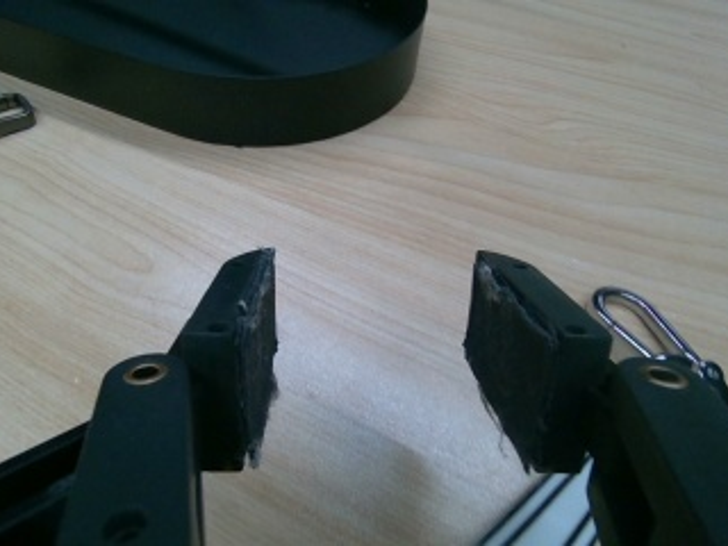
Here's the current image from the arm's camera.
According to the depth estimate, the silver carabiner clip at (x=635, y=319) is 15.9 cm from the camera.
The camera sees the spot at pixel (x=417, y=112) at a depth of 22.3 cm.
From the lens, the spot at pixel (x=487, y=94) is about 23.8 cm away.
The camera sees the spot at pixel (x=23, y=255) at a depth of 15.3 cm.
